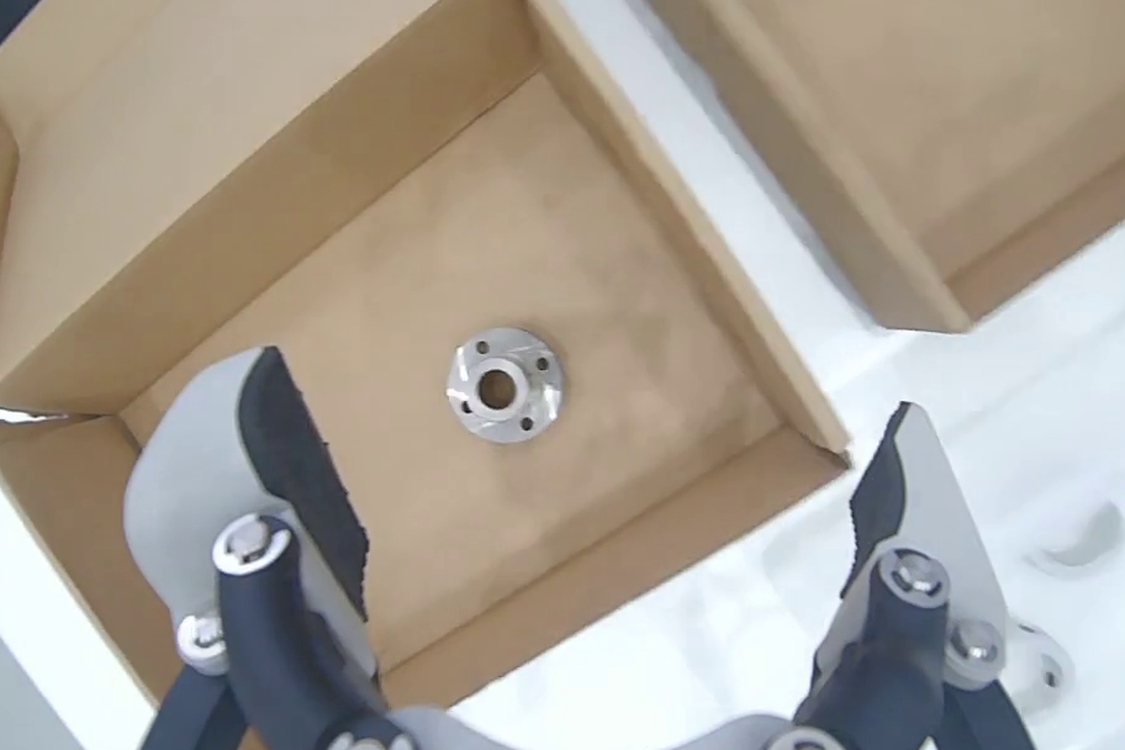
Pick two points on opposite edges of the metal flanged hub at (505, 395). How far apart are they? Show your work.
True size: about 5.4 cm
Endpoints: (505, 328), (505, 443)
Size in the image = 443 - 328 = 115 px
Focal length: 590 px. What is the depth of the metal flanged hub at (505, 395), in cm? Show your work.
Distance = focal length * true size / size in the image = 590 * 5.4 / 115 = 27.7 cm
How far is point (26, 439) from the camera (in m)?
0.27
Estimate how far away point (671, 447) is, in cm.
28.3
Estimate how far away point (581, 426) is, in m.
0.29
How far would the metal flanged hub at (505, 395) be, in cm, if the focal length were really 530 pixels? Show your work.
Distance = focal length * true size / size in the image = 530 * 5.4 / 115 = 24.9 cm
